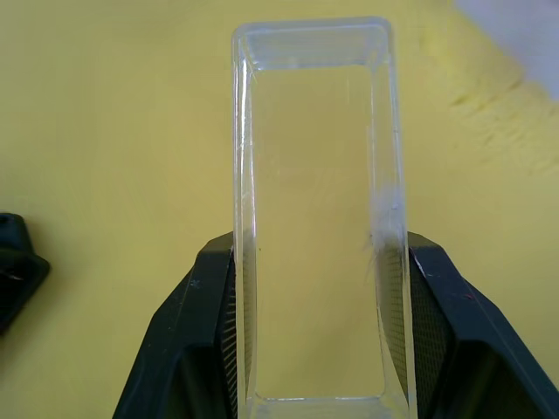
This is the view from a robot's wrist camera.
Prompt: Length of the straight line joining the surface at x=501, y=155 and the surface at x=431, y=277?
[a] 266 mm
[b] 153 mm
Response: b

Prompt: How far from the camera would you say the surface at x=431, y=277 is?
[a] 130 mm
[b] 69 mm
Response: b

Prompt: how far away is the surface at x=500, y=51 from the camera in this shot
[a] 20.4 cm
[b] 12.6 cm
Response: a

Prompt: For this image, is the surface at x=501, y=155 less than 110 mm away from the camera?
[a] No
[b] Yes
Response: a

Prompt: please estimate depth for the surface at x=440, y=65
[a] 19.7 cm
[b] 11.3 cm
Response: a

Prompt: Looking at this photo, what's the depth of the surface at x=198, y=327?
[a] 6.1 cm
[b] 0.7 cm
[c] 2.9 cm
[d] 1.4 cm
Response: a

